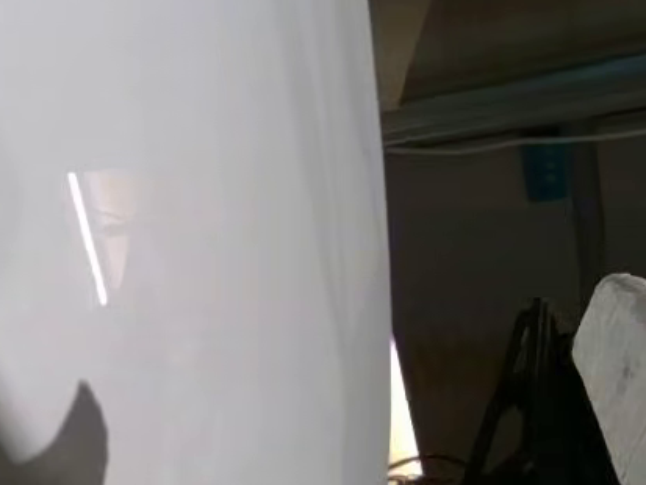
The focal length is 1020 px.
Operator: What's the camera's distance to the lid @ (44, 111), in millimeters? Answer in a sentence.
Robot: The range from the camera to the lid @ (44, 111) is 154 mm.
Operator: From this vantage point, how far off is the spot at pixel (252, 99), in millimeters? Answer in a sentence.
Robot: From the viewpoint of this photo, the spot at pixel (252, 99) is 256 mm away.
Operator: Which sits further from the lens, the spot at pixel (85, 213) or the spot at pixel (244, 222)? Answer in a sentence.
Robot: Out of the spot at pixel (244, 222) and the spot at pixel (85, 213), the one further from the camera is the spot at pixel (244, 222).
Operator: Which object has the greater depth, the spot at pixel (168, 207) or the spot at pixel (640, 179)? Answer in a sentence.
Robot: Of the spot at pixel (168, 207) and the spot at pixel (640, 179), the camera is farther from the spot at pixel (640, 179).
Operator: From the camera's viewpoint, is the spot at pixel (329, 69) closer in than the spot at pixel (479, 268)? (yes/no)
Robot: yes
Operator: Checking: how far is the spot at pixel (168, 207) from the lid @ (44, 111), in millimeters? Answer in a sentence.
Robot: The lid @ (44, 111) lies at a distance from the spot at pixel (168, 207) of about 46 mm.
